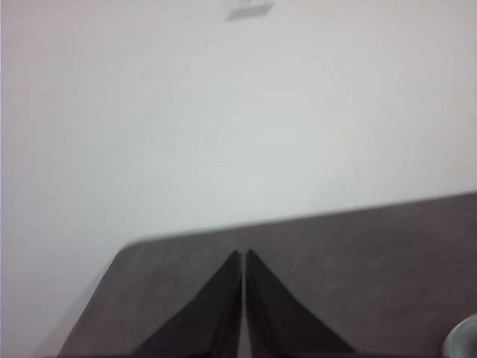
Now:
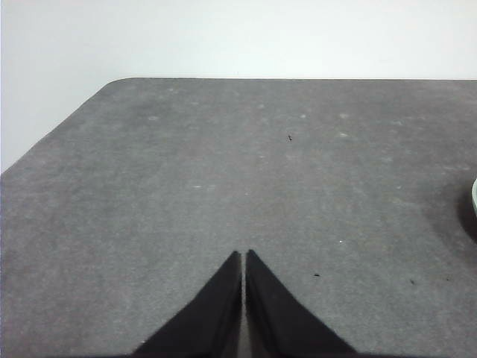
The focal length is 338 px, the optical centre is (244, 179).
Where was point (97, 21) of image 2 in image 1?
[108, 203]
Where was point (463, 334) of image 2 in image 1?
out of view
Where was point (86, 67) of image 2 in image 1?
[100, 240]
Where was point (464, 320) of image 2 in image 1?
out of view
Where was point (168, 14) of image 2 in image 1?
[168, 189]
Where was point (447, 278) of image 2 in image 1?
out of view
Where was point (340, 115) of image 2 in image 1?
[326, 262]
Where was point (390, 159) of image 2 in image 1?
[375, 313]
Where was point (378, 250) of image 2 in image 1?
out of view
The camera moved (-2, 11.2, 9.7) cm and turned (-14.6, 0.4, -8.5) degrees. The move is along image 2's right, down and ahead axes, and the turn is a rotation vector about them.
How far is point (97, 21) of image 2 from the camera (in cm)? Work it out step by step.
In image 1: (108, 203)
Lens distortion: small
With the camera's turn undone = (108, 203) rotated by (14.6, -0.4, 8.5) degrees = (107, 95)
Disparity in y = 95 - 21 = 74 px
Pixels from centre = 95 - 179 = -84 px
Depth = (focal length × move down - pixels from centre × move ahead) / disparity = (338 × 11.2 - (-84) × 9.7) / 74 = (3785.6 - (-814.8)) / 74 = 4600.4 / 74 = 62.2 cm
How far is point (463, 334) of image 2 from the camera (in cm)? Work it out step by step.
In image 1: out of view, so can't triangulate
Estimated depth ≈ 22.4 cm
